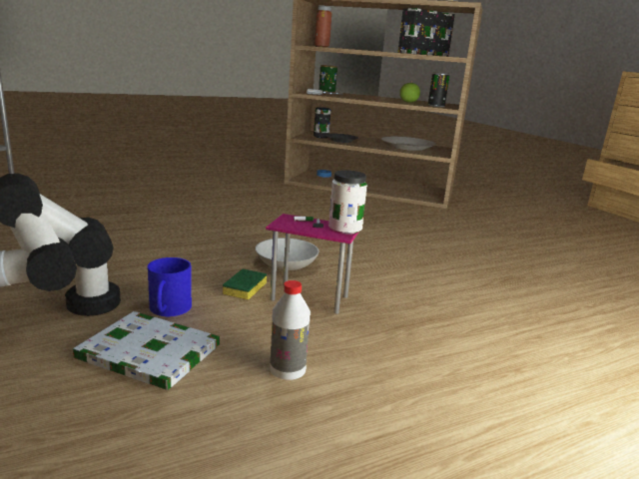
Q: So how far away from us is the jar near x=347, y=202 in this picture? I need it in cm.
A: 108.7 cm.
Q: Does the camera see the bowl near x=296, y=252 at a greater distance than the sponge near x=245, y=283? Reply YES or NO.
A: YES.
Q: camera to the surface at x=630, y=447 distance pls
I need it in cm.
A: 81.1 cm.
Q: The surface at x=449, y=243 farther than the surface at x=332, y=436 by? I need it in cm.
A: 85.4 cm.
